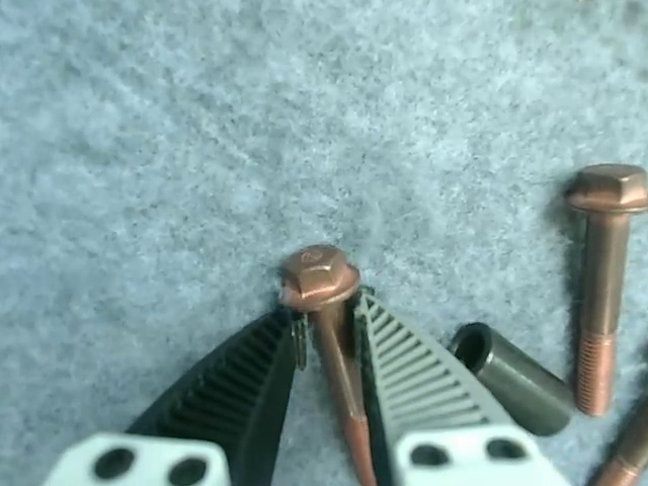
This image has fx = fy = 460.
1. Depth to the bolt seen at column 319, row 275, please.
Roughly 0.109 metres.
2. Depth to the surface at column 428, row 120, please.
Roughly 0.117 metres.
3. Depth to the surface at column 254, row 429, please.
Roughly 0.084 metres.
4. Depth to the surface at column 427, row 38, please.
Roughly 0.113 metres.
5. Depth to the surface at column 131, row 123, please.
Roughly 0.106 metres.
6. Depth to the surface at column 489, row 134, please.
Roughly 0.120 metres.
